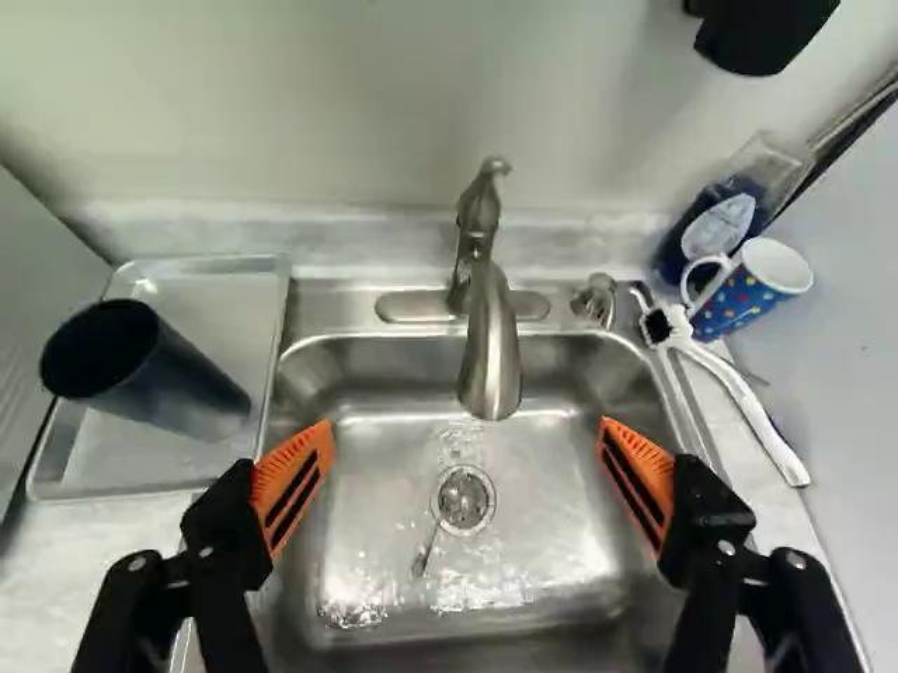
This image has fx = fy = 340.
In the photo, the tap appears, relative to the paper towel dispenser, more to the left.
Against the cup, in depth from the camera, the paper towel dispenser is closer.
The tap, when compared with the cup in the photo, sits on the left.
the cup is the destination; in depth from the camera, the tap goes farther
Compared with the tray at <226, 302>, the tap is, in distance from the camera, closer.
